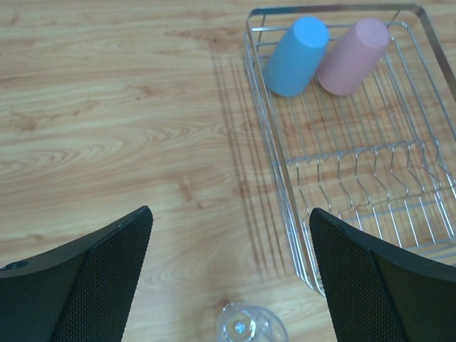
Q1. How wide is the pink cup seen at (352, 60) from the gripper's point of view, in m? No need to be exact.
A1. 0.07 metres

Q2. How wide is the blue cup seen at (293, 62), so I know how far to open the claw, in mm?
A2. 68 millimetres

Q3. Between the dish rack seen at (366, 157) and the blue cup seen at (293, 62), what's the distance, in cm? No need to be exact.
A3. 22 centimetres

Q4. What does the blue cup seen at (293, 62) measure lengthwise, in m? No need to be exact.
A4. 0.12 metres

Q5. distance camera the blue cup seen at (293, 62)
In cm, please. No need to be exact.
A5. 40 centimetres

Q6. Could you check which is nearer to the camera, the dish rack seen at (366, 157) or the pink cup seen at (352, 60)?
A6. the pink cup

